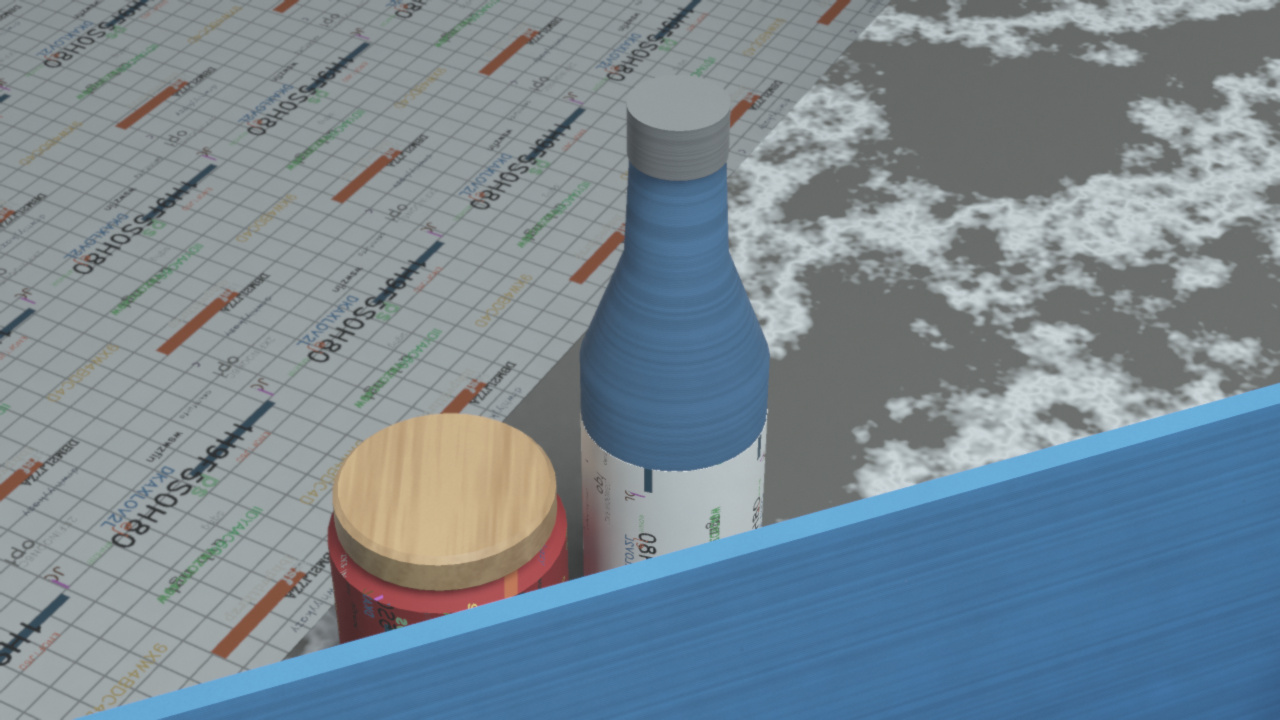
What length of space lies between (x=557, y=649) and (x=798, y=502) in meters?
0.35

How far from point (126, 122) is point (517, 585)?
1973mm

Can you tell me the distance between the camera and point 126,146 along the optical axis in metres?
2.51

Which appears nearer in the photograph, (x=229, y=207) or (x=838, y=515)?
(x=838, y=515)

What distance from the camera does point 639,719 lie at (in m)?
0.52

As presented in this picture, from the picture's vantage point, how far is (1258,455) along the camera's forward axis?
54.7 cm

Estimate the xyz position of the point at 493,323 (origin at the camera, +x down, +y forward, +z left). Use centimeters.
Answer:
(-3.8, 225.2, 15.2)

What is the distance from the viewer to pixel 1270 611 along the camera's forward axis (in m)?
0.59

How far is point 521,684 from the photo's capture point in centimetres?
49.4

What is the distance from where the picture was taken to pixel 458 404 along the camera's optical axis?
84.67 inches

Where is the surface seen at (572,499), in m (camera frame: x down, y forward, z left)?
(0.054, 0.833, 0.026)

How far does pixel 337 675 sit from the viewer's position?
1.541 ft

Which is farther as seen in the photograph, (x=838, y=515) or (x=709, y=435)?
(x=709, y=435)

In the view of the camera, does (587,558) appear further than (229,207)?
No

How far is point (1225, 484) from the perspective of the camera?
54.9 centimetres

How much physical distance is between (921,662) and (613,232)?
1.85 meters

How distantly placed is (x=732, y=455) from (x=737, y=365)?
0.106ft
